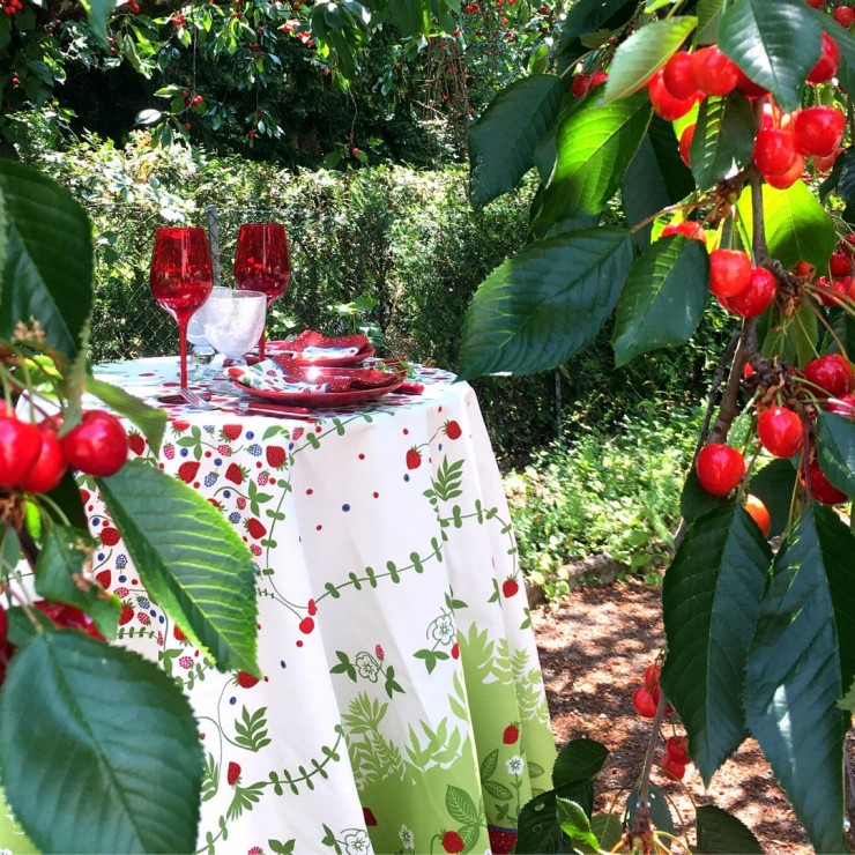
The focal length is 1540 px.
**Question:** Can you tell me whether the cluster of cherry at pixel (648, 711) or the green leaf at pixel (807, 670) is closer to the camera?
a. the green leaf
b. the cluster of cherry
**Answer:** a

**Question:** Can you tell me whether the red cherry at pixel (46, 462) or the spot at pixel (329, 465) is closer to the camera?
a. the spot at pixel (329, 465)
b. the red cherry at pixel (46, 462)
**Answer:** b

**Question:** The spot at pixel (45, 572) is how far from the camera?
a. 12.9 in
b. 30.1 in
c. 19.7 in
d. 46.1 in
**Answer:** c

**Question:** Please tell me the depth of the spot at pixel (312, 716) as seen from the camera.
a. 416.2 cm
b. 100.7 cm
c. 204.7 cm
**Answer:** b

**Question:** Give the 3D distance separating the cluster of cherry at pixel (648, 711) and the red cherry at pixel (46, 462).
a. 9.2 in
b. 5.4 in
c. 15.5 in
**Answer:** c

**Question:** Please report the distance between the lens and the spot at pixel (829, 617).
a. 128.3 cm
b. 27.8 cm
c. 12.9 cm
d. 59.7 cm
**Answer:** d

